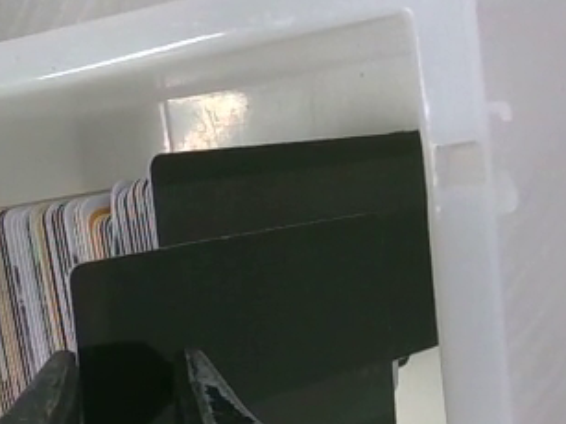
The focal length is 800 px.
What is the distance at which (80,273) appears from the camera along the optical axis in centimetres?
13.2

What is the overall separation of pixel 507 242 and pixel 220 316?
0.092 meters

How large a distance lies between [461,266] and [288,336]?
0.037 meters

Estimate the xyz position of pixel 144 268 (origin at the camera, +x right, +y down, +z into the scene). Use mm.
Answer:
(-25, 10, 140)

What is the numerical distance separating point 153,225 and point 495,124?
0.321 feet

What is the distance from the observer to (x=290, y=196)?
0.564 ft

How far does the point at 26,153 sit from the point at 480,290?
0.359ft

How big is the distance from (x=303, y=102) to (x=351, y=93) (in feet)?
0.041

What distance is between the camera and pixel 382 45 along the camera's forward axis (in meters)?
0.210

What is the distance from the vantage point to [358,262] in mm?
175

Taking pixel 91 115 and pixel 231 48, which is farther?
pixel 91 115

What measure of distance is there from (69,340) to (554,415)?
0.417 feet

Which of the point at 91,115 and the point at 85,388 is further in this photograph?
the point at 91,115

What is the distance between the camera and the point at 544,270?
21.1cm

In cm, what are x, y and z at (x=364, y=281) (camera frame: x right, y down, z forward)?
(1.7, 1.5, 17.6)

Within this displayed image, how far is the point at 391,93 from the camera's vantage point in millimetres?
214

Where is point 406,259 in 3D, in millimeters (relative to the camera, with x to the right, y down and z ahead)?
(26, 11, 185)

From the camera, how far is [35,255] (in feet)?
0.520

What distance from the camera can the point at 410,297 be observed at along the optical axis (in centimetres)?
18.6

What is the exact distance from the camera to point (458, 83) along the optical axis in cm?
13.8
